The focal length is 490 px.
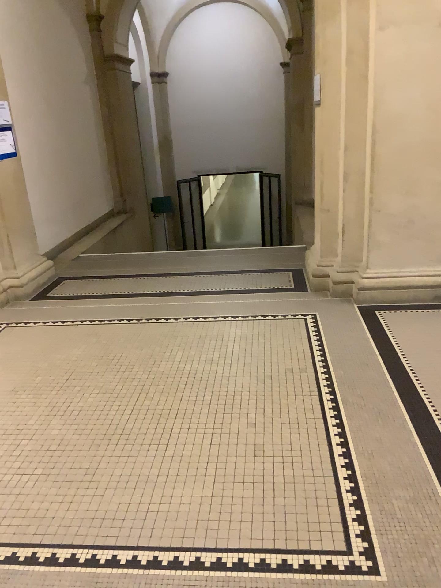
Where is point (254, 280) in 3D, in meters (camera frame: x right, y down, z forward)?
(0.35, -0.07, 4.75)

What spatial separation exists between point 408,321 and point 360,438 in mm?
1466

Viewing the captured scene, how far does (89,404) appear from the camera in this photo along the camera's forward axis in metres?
2.88

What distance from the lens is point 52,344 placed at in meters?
3.73

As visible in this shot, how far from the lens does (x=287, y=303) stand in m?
4.18

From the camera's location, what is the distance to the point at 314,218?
451cm

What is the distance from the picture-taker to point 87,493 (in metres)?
2.18

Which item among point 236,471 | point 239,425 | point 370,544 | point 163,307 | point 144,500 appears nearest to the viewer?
point 370,544

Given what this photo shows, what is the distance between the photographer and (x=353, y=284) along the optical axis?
4.17 m

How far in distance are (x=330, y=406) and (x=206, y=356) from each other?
1002 mm

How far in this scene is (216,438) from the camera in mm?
2496

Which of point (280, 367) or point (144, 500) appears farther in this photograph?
point (280, 367)

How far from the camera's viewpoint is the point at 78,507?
2.11 m

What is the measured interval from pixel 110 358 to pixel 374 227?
7.58 feet

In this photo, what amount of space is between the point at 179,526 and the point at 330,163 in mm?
3189

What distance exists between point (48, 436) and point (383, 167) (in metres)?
3.02

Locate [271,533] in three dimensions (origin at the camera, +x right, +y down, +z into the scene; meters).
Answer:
(0.20, 0.96, 1.91)

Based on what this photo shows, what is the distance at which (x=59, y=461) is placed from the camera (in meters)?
2.40

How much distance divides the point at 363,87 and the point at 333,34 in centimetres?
51

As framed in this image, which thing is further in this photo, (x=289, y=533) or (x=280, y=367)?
(x=280, y=367)

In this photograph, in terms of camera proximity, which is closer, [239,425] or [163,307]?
[239,425]

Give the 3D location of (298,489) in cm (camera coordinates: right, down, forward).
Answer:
(34, 88, 212)

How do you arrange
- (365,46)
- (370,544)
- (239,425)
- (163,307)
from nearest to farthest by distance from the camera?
(370,544) → (239,425) → (365,46) → (163,307)
